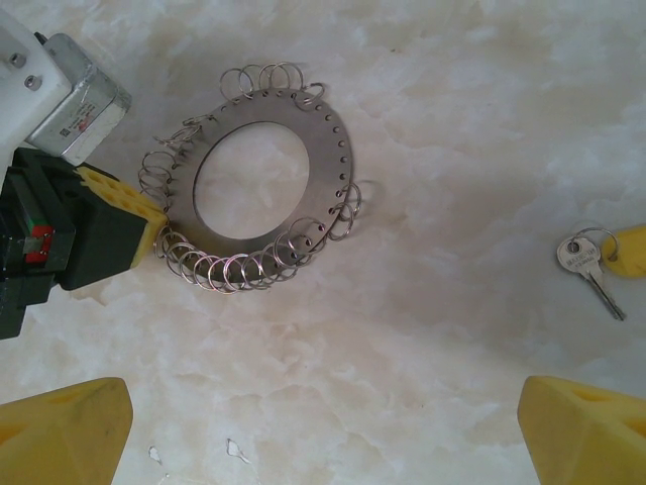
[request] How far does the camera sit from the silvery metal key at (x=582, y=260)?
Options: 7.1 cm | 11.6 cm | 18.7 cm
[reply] 18.7 cm
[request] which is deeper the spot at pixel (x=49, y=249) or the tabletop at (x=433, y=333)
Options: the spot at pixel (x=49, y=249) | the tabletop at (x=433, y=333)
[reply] the tabletop at (x=433, y=333)
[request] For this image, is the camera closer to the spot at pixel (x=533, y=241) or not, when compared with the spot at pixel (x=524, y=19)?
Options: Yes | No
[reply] Yes
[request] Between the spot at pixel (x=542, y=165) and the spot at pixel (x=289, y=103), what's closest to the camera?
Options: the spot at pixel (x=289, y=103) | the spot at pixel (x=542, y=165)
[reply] the spot at pixel (x=542, y=165)
